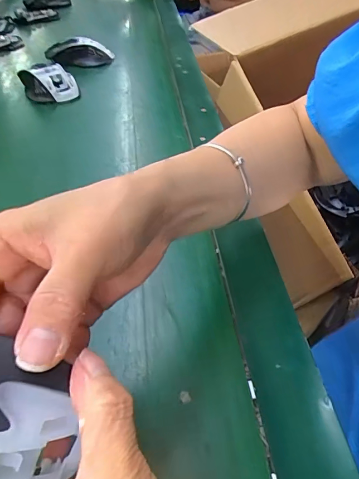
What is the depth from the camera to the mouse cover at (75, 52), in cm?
71.5
